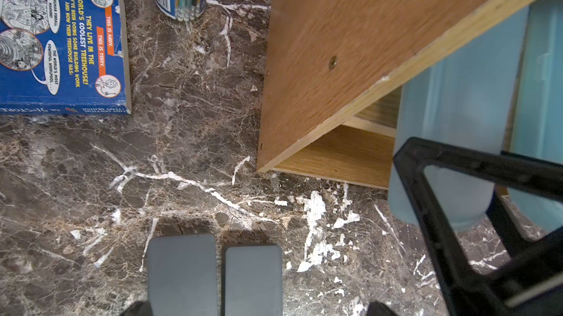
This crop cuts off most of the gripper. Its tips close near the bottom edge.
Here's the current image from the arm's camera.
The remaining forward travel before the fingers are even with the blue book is 7.6 in.
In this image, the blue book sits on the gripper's left.
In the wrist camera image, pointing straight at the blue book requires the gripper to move up.
